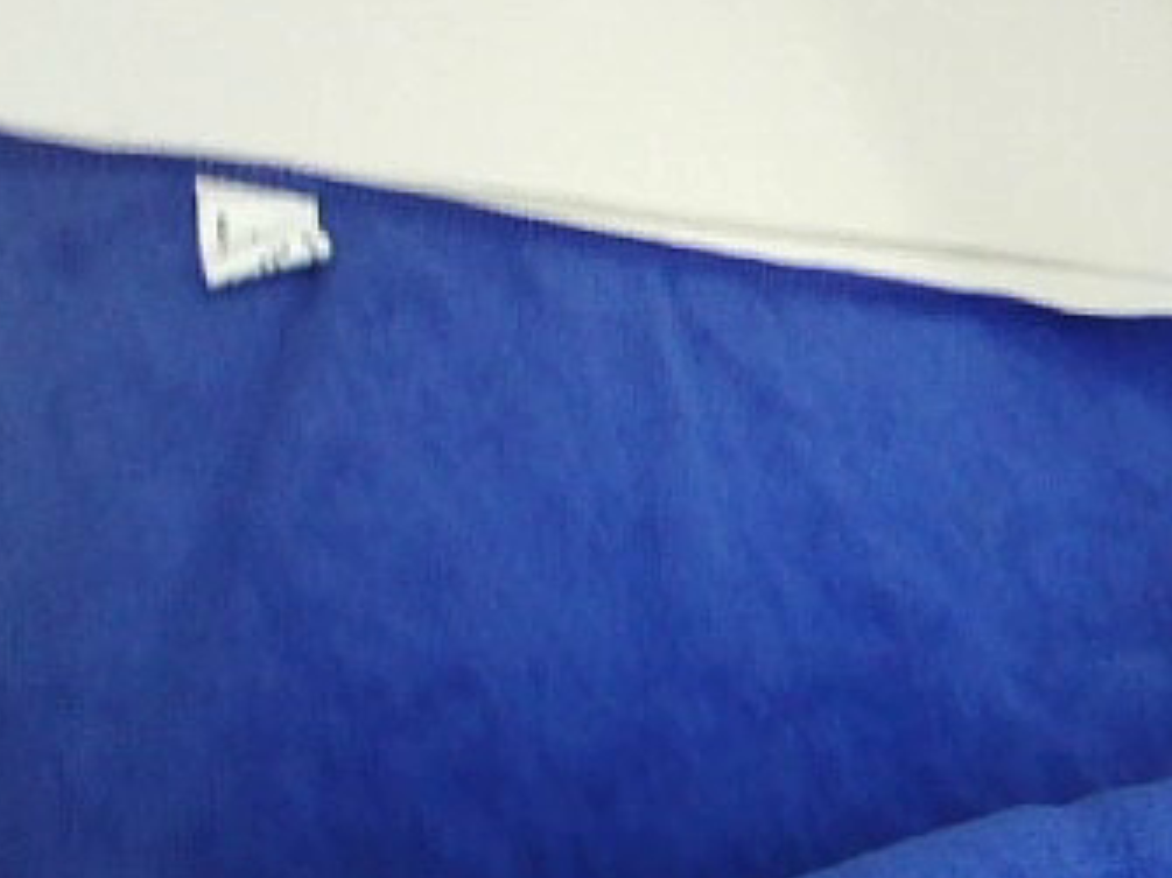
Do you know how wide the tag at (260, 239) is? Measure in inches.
1.0 inches.
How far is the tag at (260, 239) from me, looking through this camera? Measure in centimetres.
34.3 centimetres.
